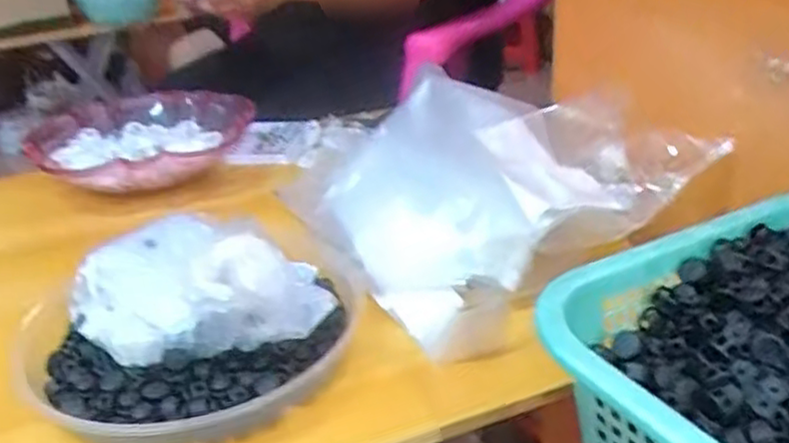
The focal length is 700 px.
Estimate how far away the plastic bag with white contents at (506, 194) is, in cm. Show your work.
Edges: (428, 357), (692, 137)
Actual size ≈ 31.2 cm
Size in the image = √((692 - 428)² + (357 - 137)²) = 344 px
Distance = focal length · actual size / size in the image = 700 · 31.2 / 344 = 63.5 cm
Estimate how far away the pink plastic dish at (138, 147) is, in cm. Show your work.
Edges: (23, 150), (256, 113)
Actual size ≈ 28.1 cm
Size in the image = √((256 - 23)² + (150 - 113)²) = 236 px
Distance = focal length · actual size / size in the image = 700 · 28.1 / 236 = 83.3 cm
